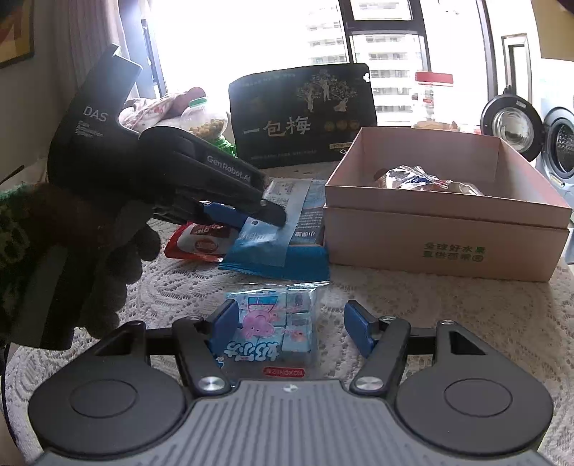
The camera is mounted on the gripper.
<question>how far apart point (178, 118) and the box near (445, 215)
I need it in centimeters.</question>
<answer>Roughly 55.4 cm.</answer>
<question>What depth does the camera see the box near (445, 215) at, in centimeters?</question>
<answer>Roughly 15.5 cm.</answer>
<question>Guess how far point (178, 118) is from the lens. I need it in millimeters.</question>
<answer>Roughly 506 mm.</answer>
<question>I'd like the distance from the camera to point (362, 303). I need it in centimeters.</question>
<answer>Roughly 17.6 cm.</answer>
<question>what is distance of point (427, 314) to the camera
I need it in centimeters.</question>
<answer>Roughly 15.5 cm.</answer>
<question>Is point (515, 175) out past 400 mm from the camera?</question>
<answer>No.</answer>
